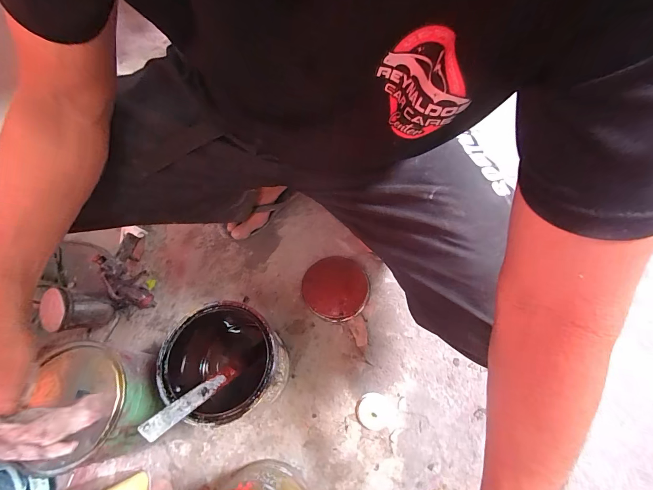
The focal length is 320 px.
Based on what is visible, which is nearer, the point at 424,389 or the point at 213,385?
the point at 213,385

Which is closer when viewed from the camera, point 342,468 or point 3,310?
point 3,310

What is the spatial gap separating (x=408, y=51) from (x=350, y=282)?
498mm

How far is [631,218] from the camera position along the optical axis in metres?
0.163

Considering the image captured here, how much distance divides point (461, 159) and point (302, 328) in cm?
44.6

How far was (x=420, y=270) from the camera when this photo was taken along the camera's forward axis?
37.8 centimetres

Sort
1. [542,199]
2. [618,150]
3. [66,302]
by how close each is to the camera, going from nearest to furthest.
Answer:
[618,150] < [542,199] < [66,302]

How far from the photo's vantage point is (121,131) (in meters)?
0.385

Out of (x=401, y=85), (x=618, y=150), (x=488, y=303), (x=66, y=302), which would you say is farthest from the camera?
(x=66, y=302)

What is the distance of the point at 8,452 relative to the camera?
36.1 cm

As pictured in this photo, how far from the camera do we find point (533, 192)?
190 mm

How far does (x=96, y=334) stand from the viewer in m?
0.646

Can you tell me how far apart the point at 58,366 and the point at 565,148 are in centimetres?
61.7

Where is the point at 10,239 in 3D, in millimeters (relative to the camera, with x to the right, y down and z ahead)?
(-320, -6, 320)

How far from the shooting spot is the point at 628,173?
0.155 meters

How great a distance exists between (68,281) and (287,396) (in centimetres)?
53.5

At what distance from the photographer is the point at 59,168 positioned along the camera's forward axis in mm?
323

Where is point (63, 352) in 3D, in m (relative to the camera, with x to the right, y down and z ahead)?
(-0.376, 0.154, 0.453)

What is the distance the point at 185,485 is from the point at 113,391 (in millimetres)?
250

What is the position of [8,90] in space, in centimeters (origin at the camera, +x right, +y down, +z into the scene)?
(-97.3, -47.3, 96.6)

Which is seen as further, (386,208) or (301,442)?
(301,442)

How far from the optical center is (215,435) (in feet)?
1.875

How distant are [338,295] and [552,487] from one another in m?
0.438
